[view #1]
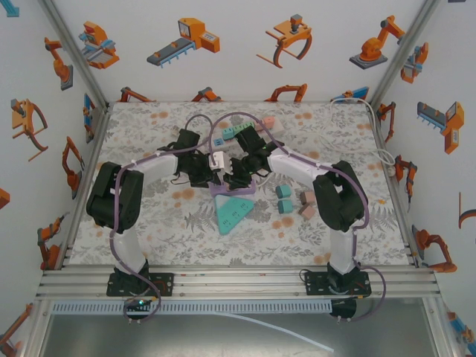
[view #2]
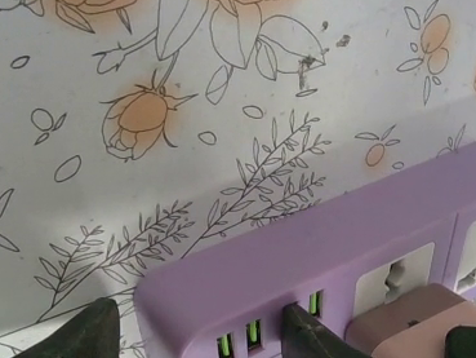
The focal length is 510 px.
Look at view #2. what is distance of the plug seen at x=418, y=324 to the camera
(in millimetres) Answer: 156 millimetres
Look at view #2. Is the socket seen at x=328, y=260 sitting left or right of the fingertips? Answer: Right
